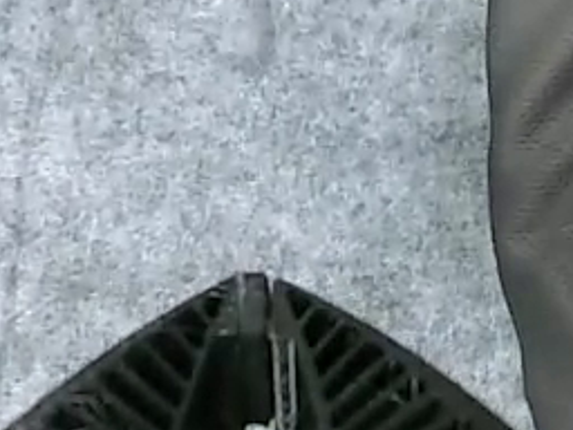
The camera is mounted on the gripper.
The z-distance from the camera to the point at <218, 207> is 7.6 inches.
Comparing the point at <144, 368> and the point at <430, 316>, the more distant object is the point at <430, 316>.
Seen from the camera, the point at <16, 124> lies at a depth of 7.6 inches.
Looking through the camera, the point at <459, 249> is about 7.5 inches away.
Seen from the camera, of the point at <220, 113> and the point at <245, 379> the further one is the point at <220, 113>.
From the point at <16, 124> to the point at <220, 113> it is 1.5 inches.
